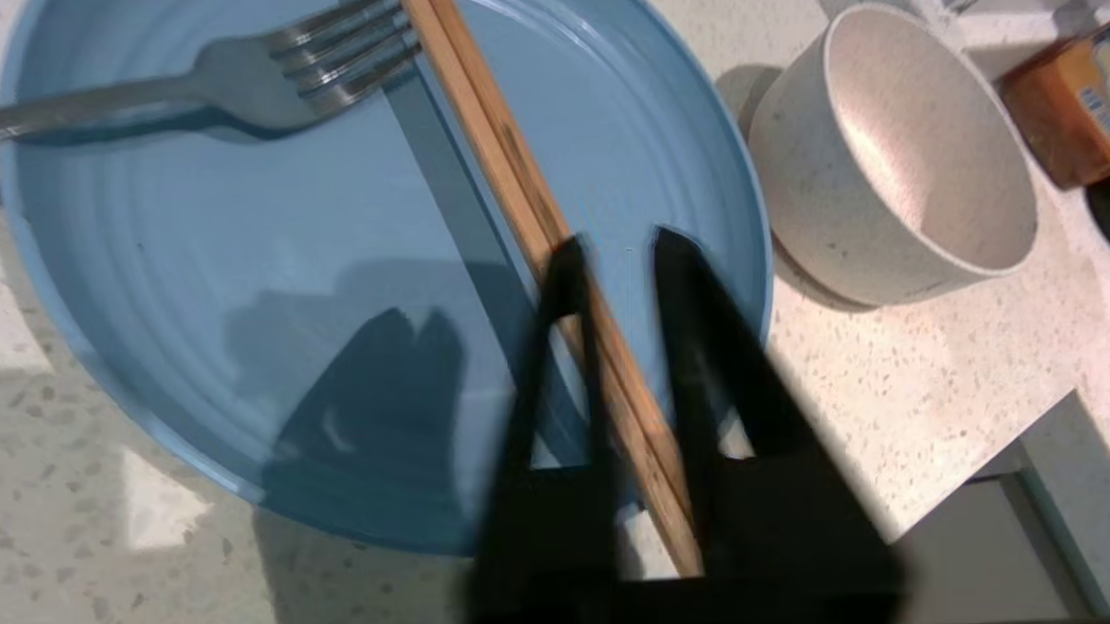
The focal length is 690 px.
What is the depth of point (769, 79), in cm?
30.3
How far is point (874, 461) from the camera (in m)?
0.254
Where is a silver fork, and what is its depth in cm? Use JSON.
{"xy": [285, 77], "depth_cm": 18.5}
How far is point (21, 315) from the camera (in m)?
0.148
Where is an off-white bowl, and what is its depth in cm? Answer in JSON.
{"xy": [883, 135], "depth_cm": 30.1}
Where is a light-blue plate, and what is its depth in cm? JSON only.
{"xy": [281, 278], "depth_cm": 17.4}
